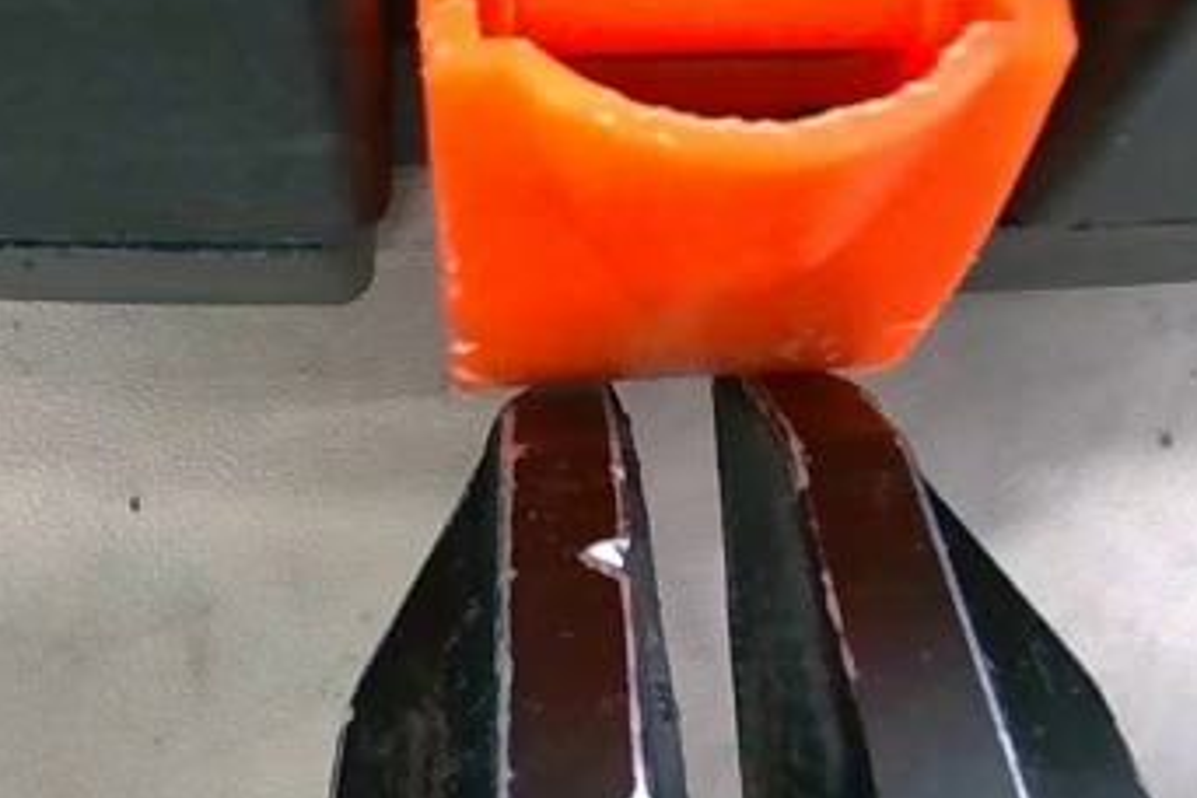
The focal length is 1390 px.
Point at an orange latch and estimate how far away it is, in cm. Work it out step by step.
Location: (740, 197)
Opposite edges: (423, 133), (1043, 121)
Apparent size = √((1043 - 423)² + (133 - 121)²) = 620 px
Real size ≈ 2.8 cm
Distance from the camera = focal length × real size / apparent size = 1390 × 2.8 / 620 = 6.3 cm
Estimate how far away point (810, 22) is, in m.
0.07
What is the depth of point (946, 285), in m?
0.07
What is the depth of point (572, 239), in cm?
6.7
